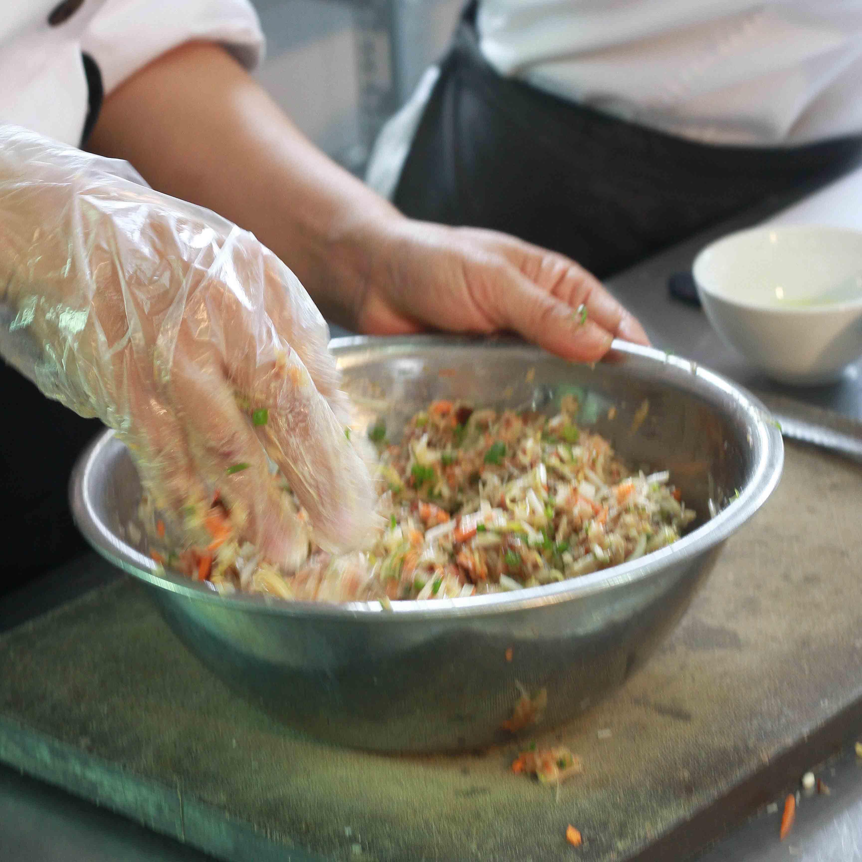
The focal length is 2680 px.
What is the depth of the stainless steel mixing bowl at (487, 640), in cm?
127.6
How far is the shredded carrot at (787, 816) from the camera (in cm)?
129.2
